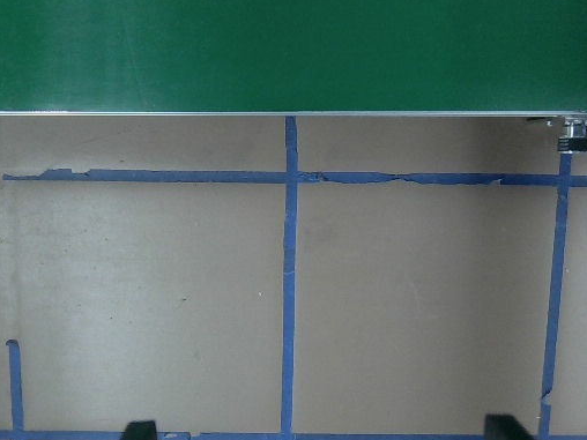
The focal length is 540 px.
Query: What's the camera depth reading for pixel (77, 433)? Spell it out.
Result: Forty-nine centimetres
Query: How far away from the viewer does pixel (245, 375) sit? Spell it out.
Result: Forty-eight centimetres
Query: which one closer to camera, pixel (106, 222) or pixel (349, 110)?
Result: Pixel (349, 110)
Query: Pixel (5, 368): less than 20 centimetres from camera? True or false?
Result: False
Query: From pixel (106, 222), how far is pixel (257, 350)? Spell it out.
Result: Eighteen centimetres
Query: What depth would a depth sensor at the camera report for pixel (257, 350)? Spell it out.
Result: Forty-eight centimetres
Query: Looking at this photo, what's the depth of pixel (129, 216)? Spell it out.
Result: Forty-seven centimetres
